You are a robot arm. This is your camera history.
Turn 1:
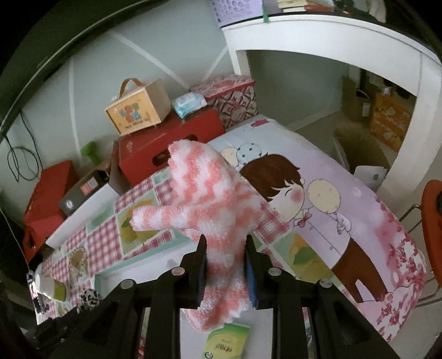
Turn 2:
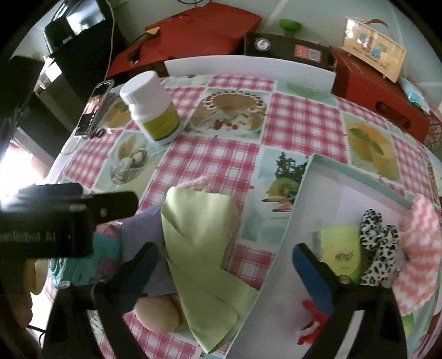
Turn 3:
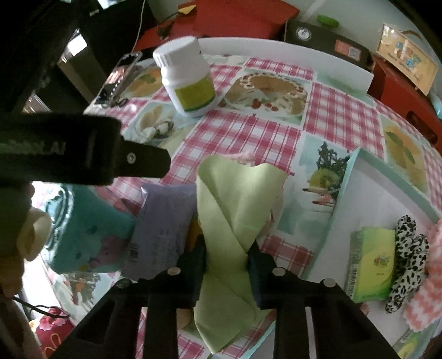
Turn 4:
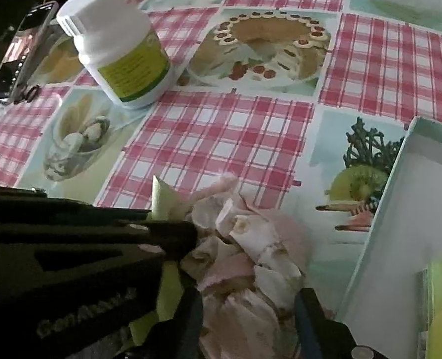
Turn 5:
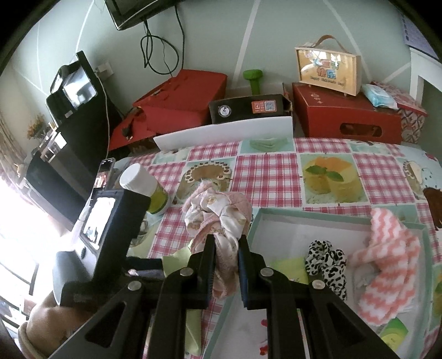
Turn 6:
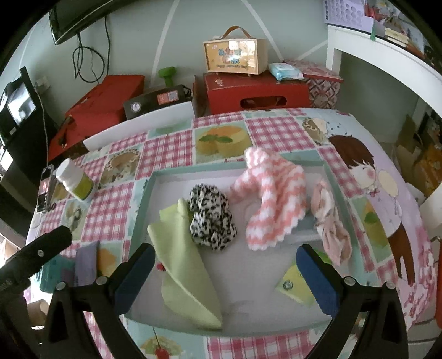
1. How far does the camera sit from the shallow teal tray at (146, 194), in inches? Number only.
9.8
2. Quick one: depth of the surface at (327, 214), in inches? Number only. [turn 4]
6.1
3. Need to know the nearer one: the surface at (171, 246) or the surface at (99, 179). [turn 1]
surface at (171, 246)
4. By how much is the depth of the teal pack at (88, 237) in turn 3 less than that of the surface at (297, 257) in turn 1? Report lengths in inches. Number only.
4.8
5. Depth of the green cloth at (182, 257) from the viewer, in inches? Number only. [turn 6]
6.9
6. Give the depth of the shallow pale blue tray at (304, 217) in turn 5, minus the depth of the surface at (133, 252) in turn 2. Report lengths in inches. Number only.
2.4
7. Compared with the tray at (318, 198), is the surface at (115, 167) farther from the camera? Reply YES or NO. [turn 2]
YES.
